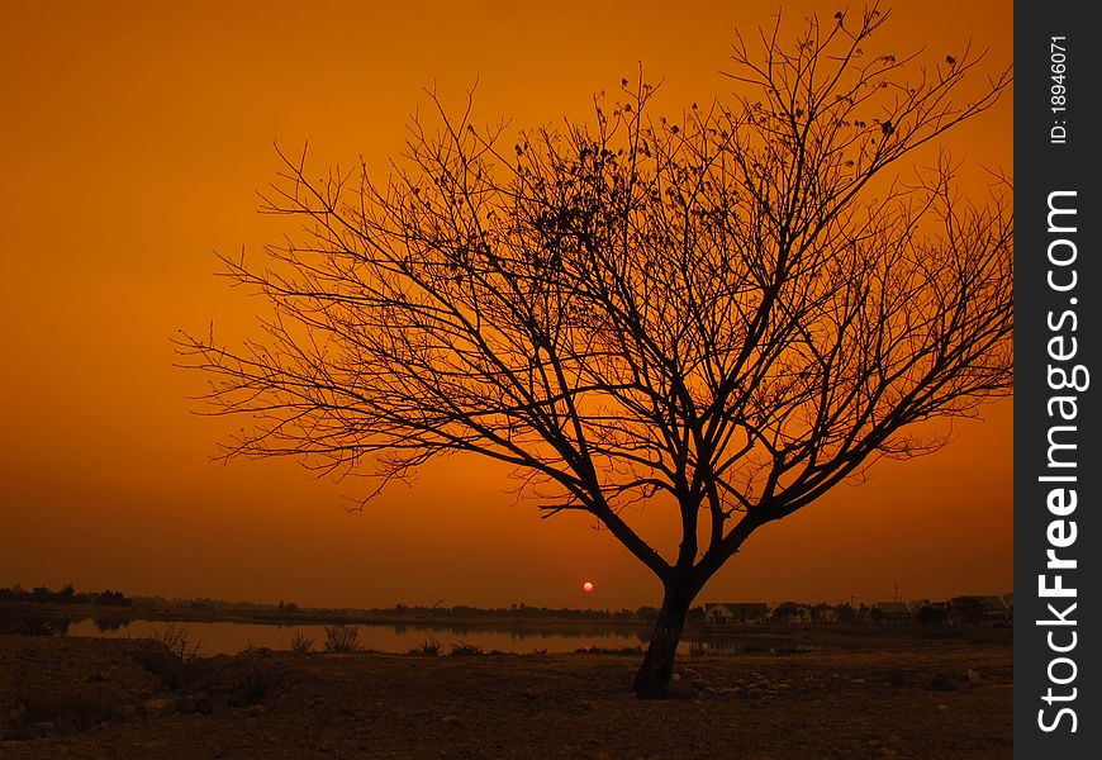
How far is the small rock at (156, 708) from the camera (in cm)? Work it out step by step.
Edges: (143, 709), (174, 705)
True span ≈ 33.4 cm
Span in the image = √((174 − 143)² + (709 − 705)²) = 31 px
Focal length ≈ 990 px
Depth = focal length × true span / span in the image = 990 × 33.4 / 31 = 1066.6 cm
